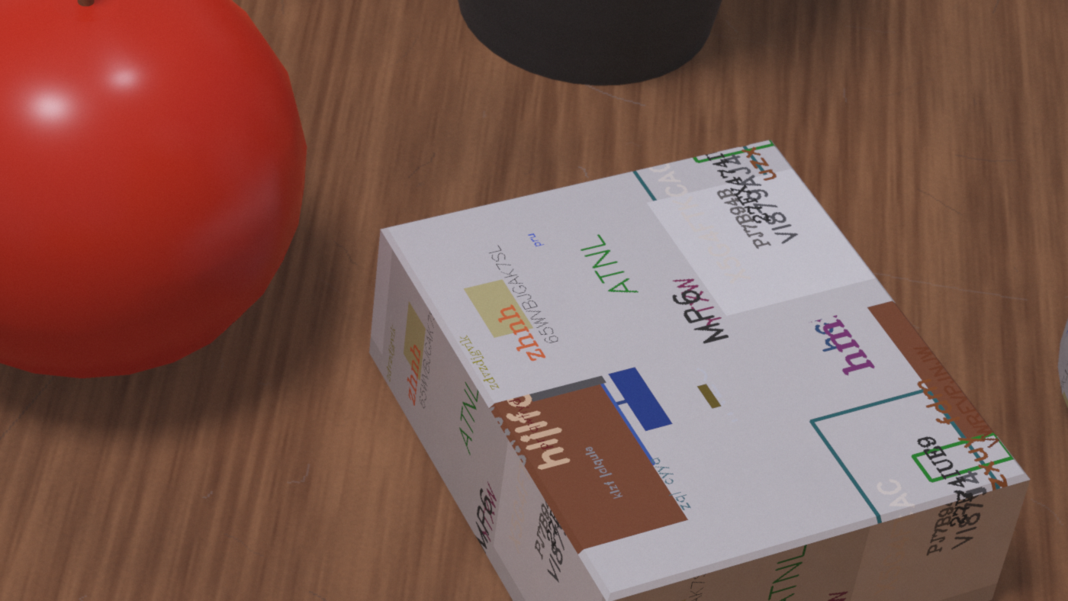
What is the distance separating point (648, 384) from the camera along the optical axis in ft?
1.44

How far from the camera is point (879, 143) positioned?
0.53 meters

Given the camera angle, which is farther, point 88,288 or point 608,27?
point 608,27

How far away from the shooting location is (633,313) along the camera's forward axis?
451mm

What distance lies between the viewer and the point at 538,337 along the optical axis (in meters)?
0.45

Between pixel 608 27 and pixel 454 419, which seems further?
pixel 608 27

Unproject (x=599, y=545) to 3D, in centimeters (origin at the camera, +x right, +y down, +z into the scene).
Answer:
(0.9, 3.5, 41.5)

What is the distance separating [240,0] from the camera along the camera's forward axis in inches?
21.46

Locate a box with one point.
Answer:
(687, 396)

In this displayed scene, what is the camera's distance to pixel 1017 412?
486 millimetres

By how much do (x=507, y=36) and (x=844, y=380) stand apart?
0.12 metres

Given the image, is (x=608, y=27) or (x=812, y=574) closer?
(x=812, y=574)

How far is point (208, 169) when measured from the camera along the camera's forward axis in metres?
0.43

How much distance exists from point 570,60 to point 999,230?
8.4 cm

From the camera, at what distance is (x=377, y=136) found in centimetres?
52.0

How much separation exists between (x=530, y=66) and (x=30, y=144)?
135 millimetres

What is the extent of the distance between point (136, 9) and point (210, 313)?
0.156 ft

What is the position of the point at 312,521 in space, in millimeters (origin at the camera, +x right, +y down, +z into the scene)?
(-34, 34, 452)
